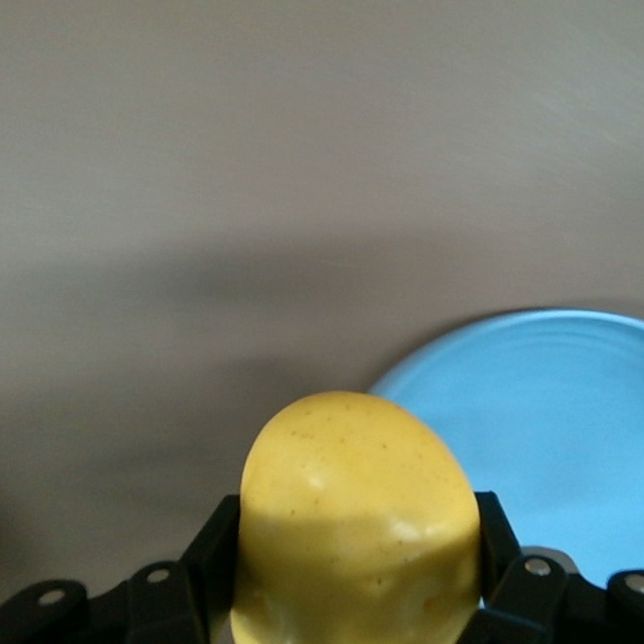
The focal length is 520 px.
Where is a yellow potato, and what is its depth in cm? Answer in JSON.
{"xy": [360, 513], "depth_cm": 12.5}
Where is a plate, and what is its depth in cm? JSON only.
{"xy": [625, 450], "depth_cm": 22.6}
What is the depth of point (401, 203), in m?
0.218
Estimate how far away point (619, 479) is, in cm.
22.9
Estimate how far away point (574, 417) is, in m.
0.224
